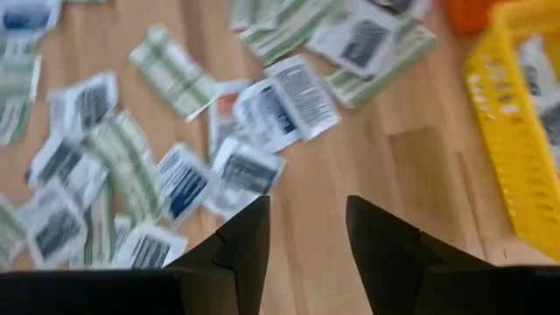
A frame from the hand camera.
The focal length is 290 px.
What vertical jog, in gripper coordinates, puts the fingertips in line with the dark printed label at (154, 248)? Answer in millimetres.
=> 74 down
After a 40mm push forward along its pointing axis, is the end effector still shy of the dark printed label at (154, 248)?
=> yes
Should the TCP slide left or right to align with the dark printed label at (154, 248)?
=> left
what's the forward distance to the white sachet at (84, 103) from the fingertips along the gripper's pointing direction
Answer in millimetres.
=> 118
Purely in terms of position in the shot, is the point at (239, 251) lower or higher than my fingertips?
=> lower
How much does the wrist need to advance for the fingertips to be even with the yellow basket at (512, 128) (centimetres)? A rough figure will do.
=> 6
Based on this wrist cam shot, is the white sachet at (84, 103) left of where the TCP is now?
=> yes
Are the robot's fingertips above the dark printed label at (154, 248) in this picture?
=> yes
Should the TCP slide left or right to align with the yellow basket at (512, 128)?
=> right
